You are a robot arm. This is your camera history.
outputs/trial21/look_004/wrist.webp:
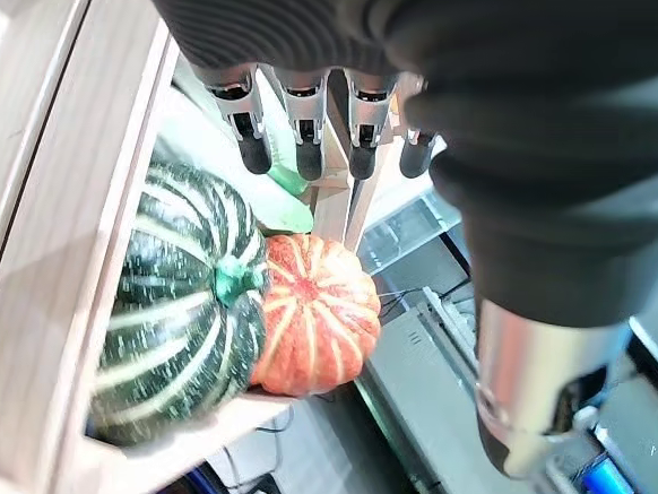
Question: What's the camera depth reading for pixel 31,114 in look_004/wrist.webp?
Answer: The distance between the camera and pixel 31,114 in look_004/wrist.webp comes out to 21.5 cm.

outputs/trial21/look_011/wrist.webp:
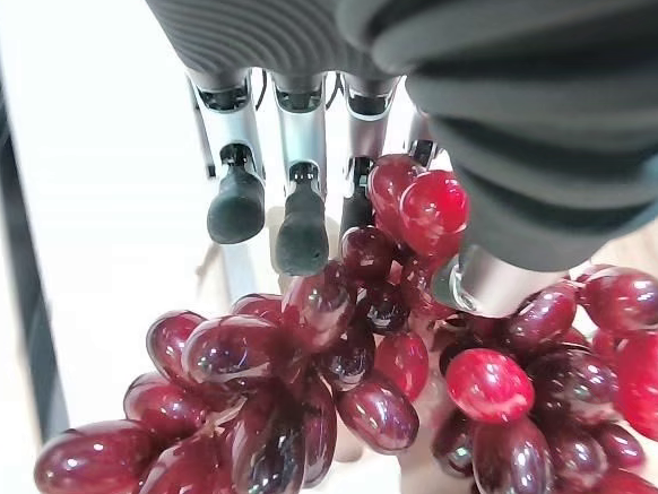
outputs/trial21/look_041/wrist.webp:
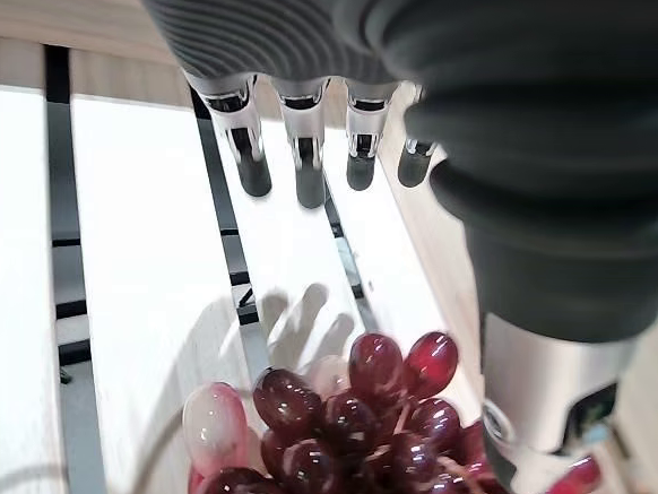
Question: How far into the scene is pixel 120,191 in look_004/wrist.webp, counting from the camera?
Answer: The distance between the camera and pixel 120,191 in look_004/wrist.webp comes out to 18.6 cm.

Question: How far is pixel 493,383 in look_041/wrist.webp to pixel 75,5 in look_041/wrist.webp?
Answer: Measured point to point, pixel 493,383 in look_041/wrist.webp and pixel 75,5 in look_041/wrist.webp are 26.3 cm apart.

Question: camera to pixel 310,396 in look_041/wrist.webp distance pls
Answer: The depth at pixel 310,396 in look_041/wrist.webp is 12.5 cm.

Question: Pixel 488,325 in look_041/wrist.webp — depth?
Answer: Relative to the camera, pixel 488,325 in look_041/wrist.webp sits at a depth of 6.4 cm.

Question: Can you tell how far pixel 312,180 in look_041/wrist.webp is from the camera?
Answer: As far as I can tell, pixel 312,180 in look_041/wrist.webp is 17.0 cm from the camera.

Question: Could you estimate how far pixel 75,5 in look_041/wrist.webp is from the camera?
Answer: Seen from the camera, pixel 75,5 in look_041/wrist.webp lies at a depth of 19.7 cm.

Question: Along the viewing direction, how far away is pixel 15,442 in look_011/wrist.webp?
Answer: Relative to the camera, pixel 15,442 in look_011/wrist.webp sits at a depth of 11.1 cm.

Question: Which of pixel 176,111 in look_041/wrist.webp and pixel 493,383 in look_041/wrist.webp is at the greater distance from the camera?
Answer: Seen from the camera, of pixel 176,111 in look_041/wrist.webp and pixel 493,383 in look_041/wrist.webp the further one is pixel 176,111 in look_041/wrist.webp.

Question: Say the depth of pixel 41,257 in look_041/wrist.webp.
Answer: In camera coordinates, pixel 41,257 in look_041/wrist.webp has a depth of 15.0 cm.

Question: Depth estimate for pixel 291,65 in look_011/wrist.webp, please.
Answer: The range from the camera to pixel 291,65 in look_011/wrist.webp is 7.8 cm.

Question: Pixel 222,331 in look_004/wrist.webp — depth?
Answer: The distance between the camera and pixel 222,331 in look_004/wrist.webp comes out to 27.3 cm.

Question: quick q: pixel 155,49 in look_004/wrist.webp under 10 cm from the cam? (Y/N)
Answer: N

